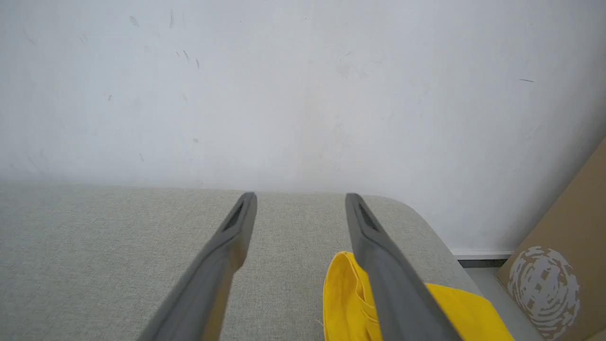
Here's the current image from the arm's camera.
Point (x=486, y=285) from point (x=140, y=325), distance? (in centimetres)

88.1cm

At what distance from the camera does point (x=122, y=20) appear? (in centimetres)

37.4cm

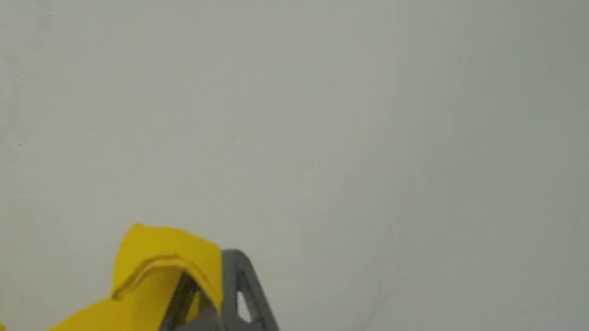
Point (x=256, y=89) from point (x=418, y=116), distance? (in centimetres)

8.3cm

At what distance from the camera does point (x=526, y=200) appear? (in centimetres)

26.5cm

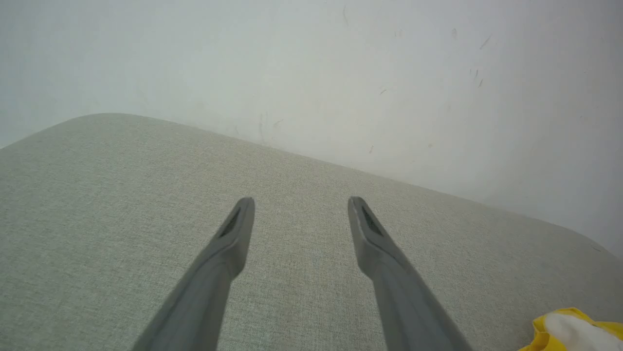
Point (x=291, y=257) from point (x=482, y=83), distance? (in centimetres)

52.2cm

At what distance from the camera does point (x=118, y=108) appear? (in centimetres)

57.4cm

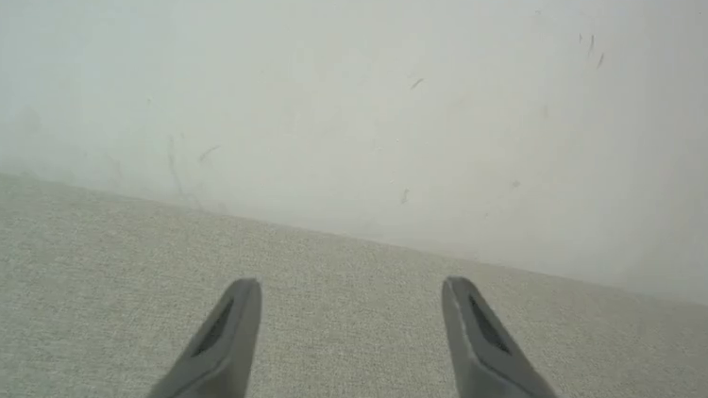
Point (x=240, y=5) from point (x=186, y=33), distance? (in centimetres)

6.1cm

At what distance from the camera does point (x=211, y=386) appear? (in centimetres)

7.7cm

